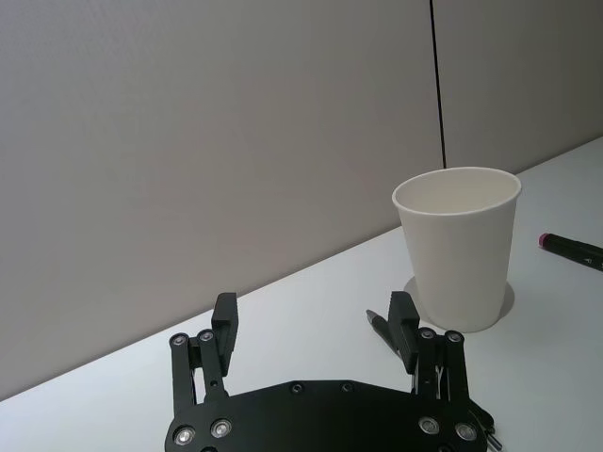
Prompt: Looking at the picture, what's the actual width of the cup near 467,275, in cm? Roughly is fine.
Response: 7 centimetres.

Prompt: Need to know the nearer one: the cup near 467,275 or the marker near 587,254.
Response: The cup.

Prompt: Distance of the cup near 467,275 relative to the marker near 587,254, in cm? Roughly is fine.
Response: 15 centimetres.

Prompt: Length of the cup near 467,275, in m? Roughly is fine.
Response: 0.13 metres.

